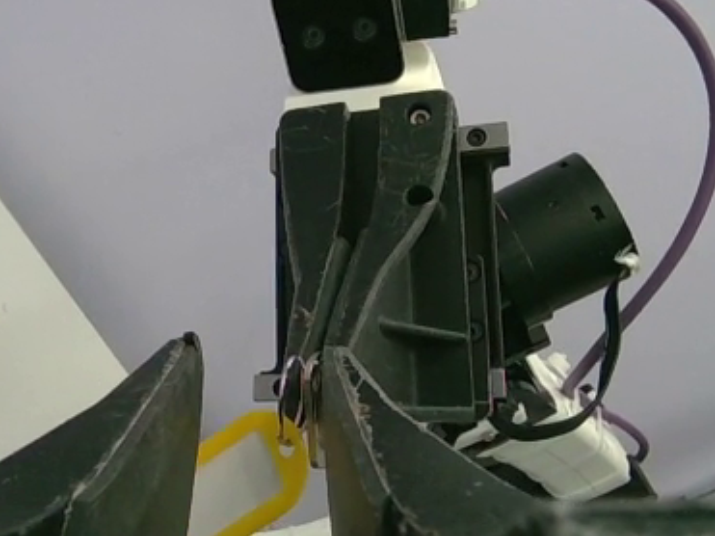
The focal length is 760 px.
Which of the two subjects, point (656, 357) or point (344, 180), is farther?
point (656, 357)

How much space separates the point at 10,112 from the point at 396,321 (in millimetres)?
793

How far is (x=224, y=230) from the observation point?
32.69 inches

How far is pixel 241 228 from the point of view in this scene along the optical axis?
2.709ft

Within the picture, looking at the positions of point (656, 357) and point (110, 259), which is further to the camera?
point (110, 259)

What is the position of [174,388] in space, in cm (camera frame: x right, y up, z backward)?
(-2.8, -1.8, -11.4)

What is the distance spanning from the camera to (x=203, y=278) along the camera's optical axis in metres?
0.845

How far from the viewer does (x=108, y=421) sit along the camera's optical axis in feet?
0.322

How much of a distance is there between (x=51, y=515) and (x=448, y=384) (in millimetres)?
167

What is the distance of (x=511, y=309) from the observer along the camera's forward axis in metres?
0.319

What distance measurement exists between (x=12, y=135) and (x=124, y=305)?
24.2 cm

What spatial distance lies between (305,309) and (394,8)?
12.2cm

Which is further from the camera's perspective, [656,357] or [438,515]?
[656,357]

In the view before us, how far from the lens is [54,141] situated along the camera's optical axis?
0.852 metres

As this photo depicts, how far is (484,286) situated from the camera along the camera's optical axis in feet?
0.791

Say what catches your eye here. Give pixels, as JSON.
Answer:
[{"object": "yellow tag", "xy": [241, 481]}]

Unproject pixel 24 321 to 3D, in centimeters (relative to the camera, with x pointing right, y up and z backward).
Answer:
(-33.9, -5.4, -74.0)

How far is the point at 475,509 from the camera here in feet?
0.245
